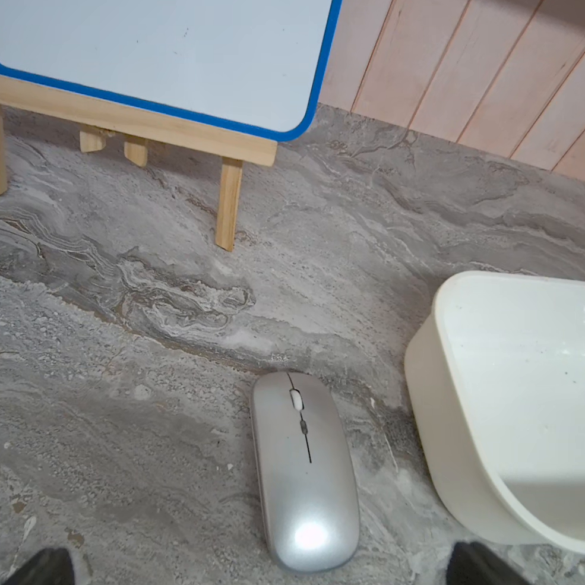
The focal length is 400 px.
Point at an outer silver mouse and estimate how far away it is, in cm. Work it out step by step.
Location: (308, 489)
Edge pixels: (259, 476), (352, 465)
Span in the image = sqrt((352 - 259)^2 + (476 - 465)^2) = 94 px
True span ≈ 5.3 cm
Depth = focal length * true span / span in the image = 400 * 5.3 / 94 = 22.6 cm
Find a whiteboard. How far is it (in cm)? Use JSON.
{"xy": [205, 46], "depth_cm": 23.8}
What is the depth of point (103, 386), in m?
0.247
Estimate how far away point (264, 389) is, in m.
0.250
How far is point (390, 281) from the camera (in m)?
0.343
